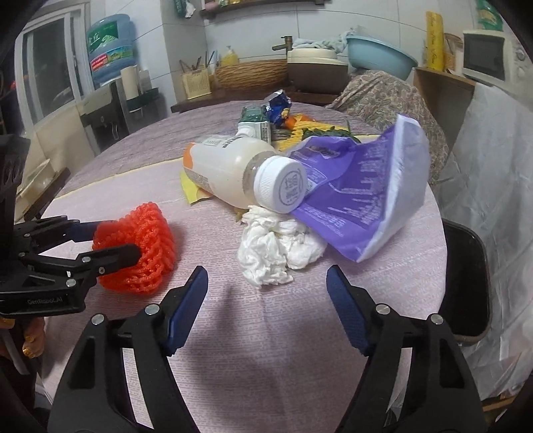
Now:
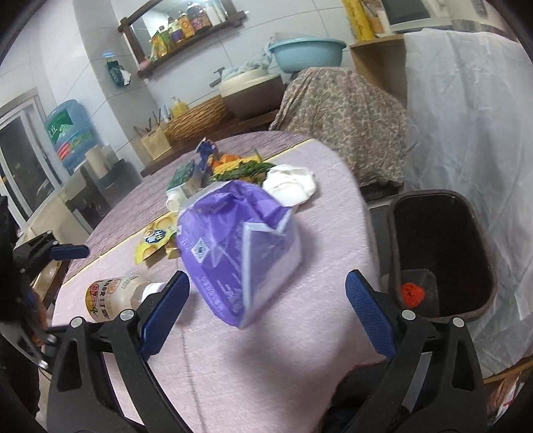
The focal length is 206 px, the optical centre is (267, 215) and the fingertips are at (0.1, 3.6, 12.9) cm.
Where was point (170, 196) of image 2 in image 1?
[241, 130]
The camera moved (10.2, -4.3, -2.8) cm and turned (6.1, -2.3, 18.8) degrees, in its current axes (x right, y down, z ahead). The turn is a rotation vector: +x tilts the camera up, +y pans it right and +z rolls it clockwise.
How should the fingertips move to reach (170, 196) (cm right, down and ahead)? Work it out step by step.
In image 1: (241, 130)
Lens distortion: too large to triangulate
Depth ≈ 30.7 cm
Right of the camera ≈ -15.8 cm
Down from the camera ≈ -3.1 cm
Offset = (right, down, depth) - fingertips = (-15.8, -3.1, 30.7) - (0.1, 3.6, 12.9) = (-15.9, -6.7, 17.8) cm
Would the fingertips close on that exact spot? no
